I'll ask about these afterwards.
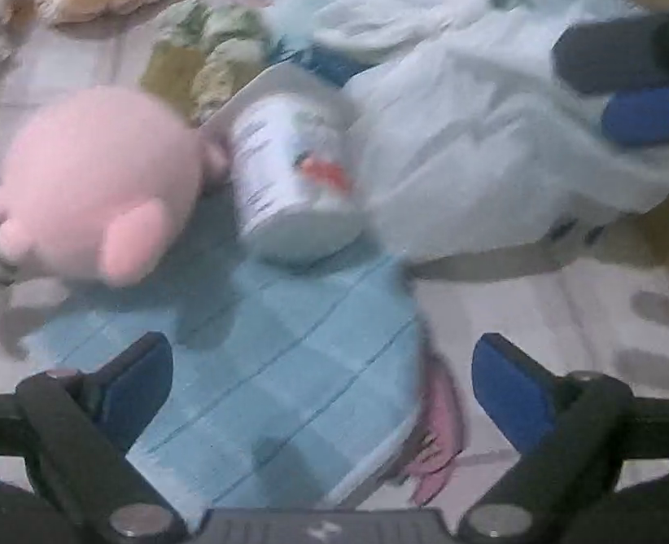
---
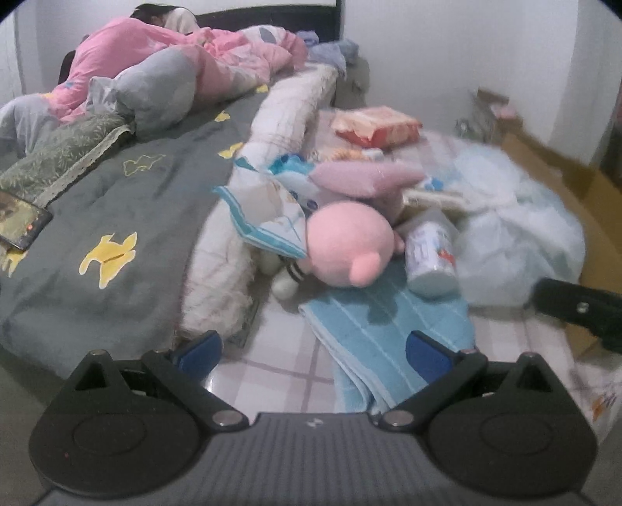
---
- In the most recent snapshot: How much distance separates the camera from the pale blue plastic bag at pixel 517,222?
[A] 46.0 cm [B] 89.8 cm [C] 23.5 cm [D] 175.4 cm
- C
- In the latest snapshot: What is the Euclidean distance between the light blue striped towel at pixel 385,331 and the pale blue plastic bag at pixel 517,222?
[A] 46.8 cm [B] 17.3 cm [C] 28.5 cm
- B
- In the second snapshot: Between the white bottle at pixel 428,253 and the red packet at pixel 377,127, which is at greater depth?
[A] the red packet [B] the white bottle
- A
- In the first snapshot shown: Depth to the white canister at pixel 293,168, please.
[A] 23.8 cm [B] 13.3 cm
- A
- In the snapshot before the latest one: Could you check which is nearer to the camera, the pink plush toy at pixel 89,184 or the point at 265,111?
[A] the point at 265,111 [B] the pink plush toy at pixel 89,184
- B
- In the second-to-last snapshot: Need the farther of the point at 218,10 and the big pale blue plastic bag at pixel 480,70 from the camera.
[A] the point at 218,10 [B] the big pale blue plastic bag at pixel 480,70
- A
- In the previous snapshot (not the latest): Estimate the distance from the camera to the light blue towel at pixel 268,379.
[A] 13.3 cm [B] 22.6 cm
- B
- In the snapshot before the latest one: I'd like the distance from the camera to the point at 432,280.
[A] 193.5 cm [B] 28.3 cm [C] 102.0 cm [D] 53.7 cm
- B
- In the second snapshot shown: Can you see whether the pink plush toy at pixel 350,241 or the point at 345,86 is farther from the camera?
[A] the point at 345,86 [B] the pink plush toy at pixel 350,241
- A
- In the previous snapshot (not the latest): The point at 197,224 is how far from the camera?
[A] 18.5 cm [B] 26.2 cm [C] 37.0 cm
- B
